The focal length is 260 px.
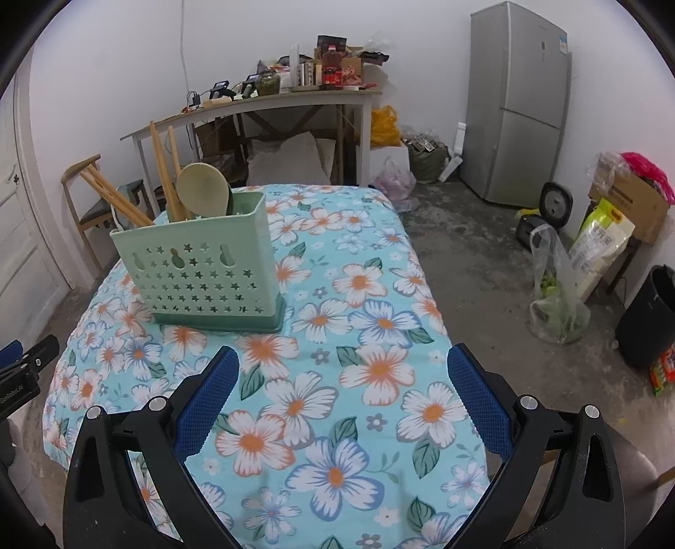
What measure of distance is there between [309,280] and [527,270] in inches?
50.08

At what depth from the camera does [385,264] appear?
35.3 cm

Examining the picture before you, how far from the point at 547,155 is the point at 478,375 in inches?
83.89

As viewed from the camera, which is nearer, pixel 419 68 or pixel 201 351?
pixel 201 351

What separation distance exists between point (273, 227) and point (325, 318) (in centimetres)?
20.3

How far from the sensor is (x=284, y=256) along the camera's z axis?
36.4 cm

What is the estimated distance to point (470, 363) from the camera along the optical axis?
88mm

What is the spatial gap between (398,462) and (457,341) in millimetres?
774

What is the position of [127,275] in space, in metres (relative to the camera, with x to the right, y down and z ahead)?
(-0.369, -0.004, 0.326)

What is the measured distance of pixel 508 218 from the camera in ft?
5.015

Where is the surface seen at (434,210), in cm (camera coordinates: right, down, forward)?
(57.5, -43.5, 156.3)

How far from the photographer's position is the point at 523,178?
1477 millimetres

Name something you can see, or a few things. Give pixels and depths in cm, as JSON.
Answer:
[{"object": "grey fridge", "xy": [519, 101], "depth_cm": 110.8}, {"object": "spoon", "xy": [205, 186], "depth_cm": 21.1}, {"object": "chopsticks", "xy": [163, 169], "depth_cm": 20.6}]

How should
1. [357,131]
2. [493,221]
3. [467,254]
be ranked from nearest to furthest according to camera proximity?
[467,254] < [493,221] < [357,131]

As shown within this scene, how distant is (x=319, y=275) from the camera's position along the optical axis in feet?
1.095

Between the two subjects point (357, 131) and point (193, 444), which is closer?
point (193, 444)

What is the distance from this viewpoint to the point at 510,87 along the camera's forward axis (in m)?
1.056

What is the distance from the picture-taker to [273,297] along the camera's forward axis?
26.5cm
